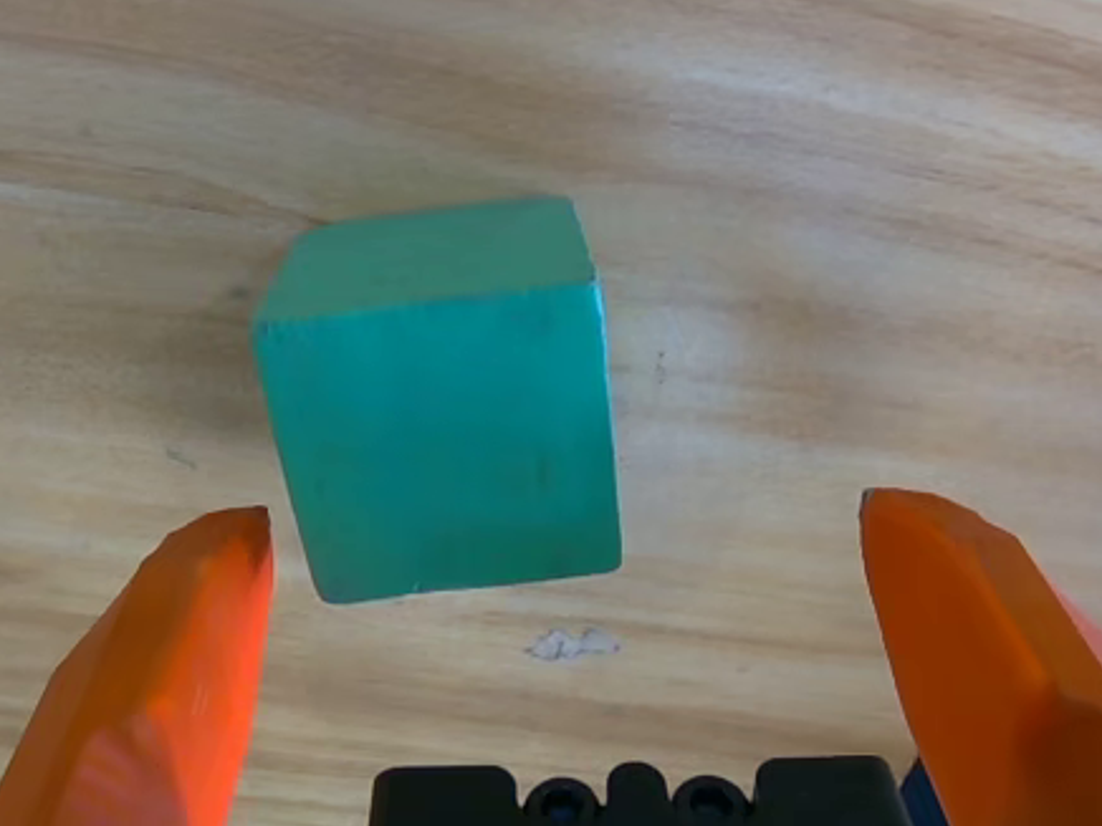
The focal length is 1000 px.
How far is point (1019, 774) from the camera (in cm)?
10.0
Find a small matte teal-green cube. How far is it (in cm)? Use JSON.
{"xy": [428, 344], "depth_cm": 11.4}
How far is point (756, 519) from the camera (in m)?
0.17
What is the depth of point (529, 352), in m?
0.12
